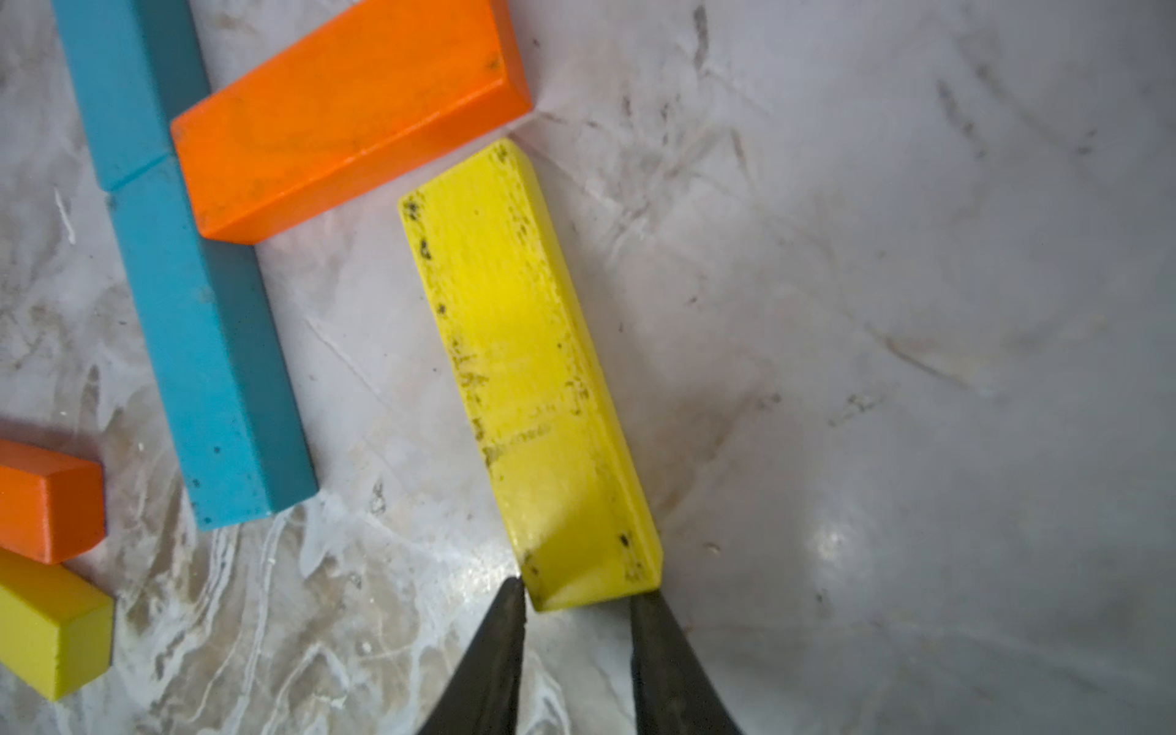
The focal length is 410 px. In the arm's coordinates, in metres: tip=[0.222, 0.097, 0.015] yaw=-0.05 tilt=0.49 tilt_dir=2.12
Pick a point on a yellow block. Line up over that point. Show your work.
Yellow block: pixel (484, 243)
Spot straight below the gripper: (582, 599)
Error right in the image: about -0.018 m
Error up in the image: about 0.074 m
Image right, in the arm's axes = (cos(yaw), sin(yaw)) = (cos(-0.05), sin(-0.05)) = (0.999, -0.050)
Image up, in the arm's axes = (-sin(yaw), cos(yaw)) = (0.050, 0.999)
Move = error right * image right + error up * image up = -0.018 * (0.999, -0.050) + 0.074 * (0.050, 0.999) = (-0.014, 0.075) m
Goal = tip + move = (0.222, 0.097) + (-0.014, 0.075) = (0.208, 0.172) m
Distance to move = sqrt((-0.014)^2 + 0.075^2) = 0.076 m
Lined up before moving (within 0.02 m)? 0.076 >= 0.02, so no
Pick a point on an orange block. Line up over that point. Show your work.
Orange block: pixel (402, 80)
Spot straight below the gripper: (582, 599)
Error right in the image: about -0.036 m
Error up in the image: about 0.106 m
Image right, in the arm's axes = (cos(yaw), sin(yaw)) = (cos(-0.05), sin(-0.05)) = (0.999, -0.050)
Image up, in the arm's axes = (-sin(yaw), cos(yaw)) = (0.050, 0.999)
Move = error right * image right + error up * image up = -0.036 * (0.999, -0.050) + 0.106 * (0.050, 0.999) = (-0.031, 0.108) m
Goal = tip + move = (0.222, 0.097) + (-0.031, 0.108) = (0.191, 0.205) m
Distance to move = sqrt((-0.031)^2 + 0.108^2) = 0.112 m
Lined up before moving (within 0.02 m)? 0.112 >= 0.02, so no
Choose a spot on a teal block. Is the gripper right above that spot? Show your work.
Teal block: pixel (198, 289)
Spot straight below the gripper: (582, 599)
Error right in the image: about -0.098 m
Error up in the image: about 0.067 m
Image right, in the arm's axes = (cos(yaw), sin(yaw)) = (cos(-0.05), sin(-0.05)) = (0.999, -0.050)
Image up, in the arm's axes = (-sin(yaw), cos(yaw)) = (0.050, 0.999)
Move = error right * image right + error up * image up = -0.098 * (0.999, -0.050) + 0.067 * (0.050, 0.999) = (-0.095, 0.072) m
Goal = tip + move = (0.222, 0.097) + (-0.095, 0.072) = (0.127, 0.169) m
Distance to move = sqrt((-0.095)^2 + 0.072^2) = 0.119 m
Lined up (within 0.02 m)? 0.119 >= 0.02, so no
